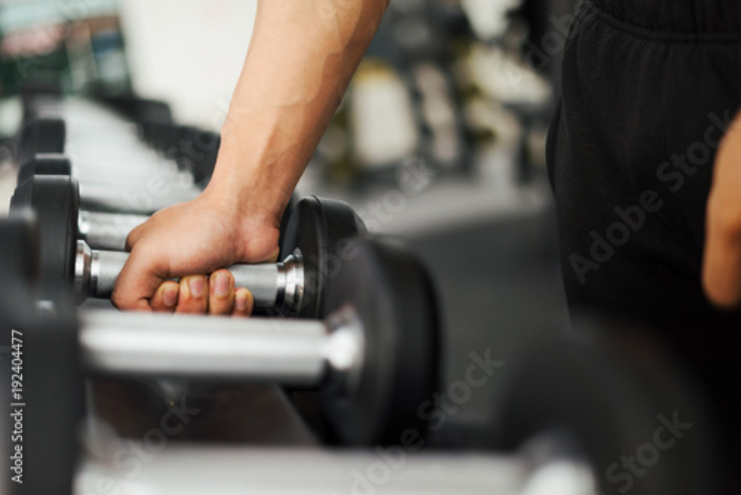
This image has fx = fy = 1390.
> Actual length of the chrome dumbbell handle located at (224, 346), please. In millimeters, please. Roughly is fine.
~177 mm.
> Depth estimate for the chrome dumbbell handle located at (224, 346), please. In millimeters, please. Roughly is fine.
~857 mm.
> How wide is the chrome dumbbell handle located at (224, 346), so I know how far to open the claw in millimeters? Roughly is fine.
~37 mm.
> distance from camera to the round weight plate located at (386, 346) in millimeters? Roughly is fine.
~839 mm.
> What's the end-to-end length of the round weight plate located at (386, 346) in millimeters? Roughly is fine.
~120 mm.
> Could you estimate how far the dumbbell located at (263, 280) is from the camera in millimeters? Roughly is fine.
~1143 mm.
